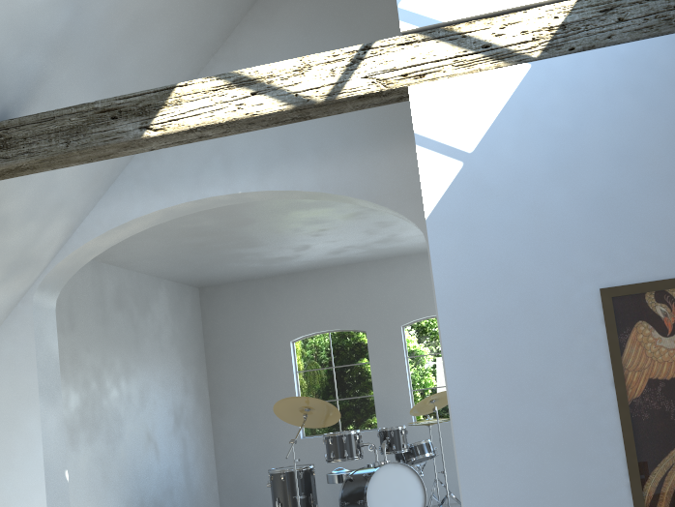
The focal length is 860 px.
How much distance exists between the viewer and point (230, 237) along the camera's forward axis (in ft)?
26.7

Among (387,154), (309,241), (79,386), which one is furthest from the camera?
(309,241)

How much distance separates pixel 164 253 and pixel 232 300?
236 cm

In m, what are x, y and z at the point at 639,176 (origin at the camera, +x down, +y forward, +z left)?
(-0.31, 3.50, -1.24)

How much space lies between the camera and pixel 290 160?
5.26 meters

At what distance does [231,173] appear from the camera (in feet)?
17.5

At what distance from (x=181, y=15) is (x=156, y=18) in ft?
0.66

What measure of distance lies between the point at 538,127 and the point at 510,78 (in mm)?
247

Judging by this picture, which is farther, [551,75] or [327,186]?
[327,186]

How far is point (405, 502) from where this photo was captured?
765 cm

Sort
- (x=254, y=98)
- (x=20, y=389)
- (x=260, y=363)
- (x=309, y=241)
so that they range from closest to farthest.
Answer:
(x=254, y=98) < (x=20, y=389) < (x=309, y=241) < (x=260, y=363)

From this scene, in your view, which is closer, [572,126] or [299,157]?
[572,126]

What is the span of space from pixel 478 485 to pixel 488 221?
1102mm

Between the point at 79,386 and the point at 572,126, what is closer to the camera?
the point at 572,126

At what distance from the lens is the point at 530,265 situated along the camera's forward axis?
355 cm

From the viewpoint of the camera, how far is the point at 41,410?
17.9ft

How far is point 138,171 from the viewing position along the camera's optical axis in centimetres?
550

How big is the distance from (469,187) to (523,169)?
237 mm

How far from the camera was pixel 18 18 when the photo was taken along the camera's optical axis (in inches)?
160

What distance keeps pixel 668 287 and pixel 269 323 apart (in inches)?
297

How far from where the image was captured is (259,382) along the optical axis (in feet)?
34.4

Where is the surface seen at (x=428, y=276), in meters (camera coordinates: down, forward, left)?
(0.27, 10.17, -1.09)

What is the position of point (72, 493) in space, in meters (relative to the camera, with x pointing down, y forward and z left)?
(2.09, 7.41, 2.30)
